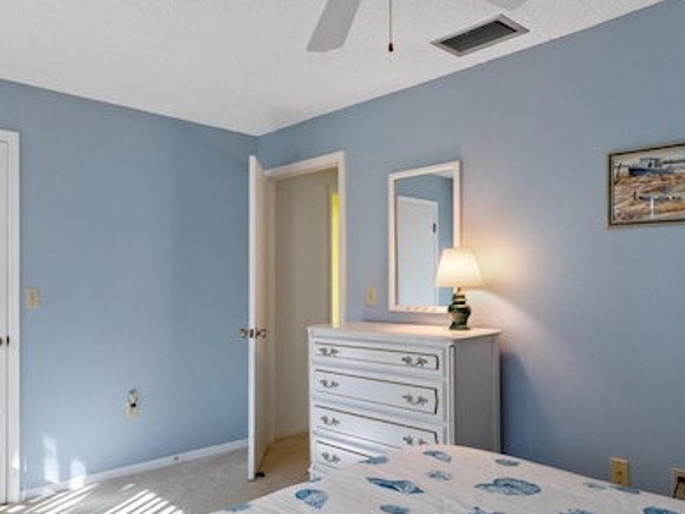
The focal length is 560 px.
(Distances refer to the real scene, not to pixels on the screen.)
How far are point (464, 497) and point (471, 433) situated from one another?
1.21 m

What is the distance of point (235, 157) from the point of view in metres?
4.17

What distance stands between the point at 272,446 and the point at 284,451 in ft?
0.55

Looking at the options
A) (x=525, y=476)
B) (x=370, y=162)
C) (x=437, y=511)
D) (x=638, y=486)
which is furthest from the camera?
(x=370, y=162)

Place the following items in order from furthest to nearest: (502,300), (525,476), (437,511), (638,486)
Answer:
(502,300)
(638,486)
(525,476)
(437,511)

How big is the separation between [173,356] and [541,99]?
105 inches

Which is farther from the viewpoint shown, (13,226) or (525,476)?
(13,226)

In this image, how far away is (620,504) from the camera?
1.49 m

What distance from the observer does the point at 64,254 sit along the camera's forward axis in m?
3.18

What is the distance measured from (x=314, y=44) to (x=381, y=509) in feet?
5.01

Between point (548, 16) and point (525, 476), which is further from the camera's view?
point (548, 16)

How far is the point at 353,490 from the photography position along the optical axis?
1.51 metres

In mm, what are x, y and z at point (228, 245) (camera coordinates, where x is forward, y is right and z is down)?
(4078, -848, -79)

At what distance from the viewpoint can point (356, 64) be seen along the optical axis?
3028 mm

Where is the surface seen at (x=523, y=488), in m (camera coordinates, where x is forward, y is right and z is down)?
(1.58, 0.49, 0.64)

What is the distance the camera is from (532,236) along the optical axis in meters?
2.89

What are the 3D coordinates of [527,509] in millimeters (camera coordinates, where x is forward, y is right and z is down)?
(1421, 451, 627)

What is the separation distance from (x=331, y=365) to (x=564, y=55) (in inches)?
72.6

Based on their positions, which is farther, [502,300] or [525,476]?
[502,300]

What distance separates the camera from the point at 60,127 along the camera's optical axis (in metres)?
3.22

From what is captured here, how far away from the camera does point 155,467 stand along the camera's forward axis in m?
3.54

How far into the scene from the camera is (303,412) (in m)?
4.64

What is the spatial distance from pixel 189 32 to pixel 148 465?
264 cm
